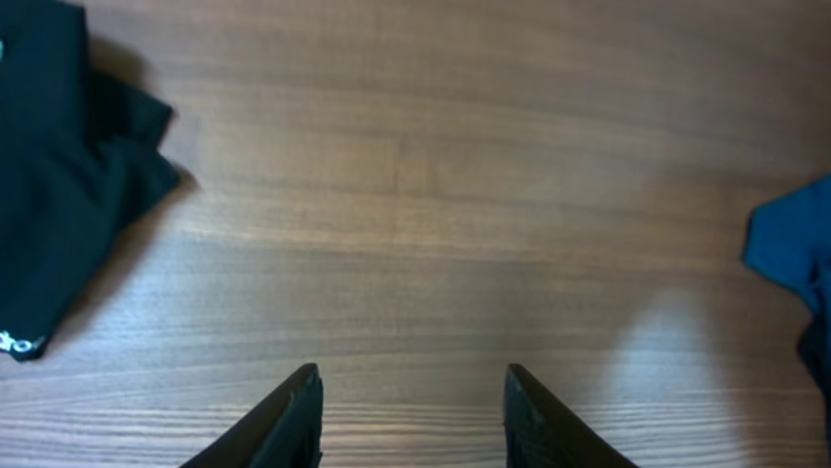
### What side-to-side motion aligns the claw with the small black shirt at (59, 182) in cm? Format: JSON Use signs: + is left.
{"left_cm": 22.7}

### Distance the end effector must still advance to draw even with the small black shirt at (59, 182) in cm? Format: JSON
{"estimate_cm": 18.2}

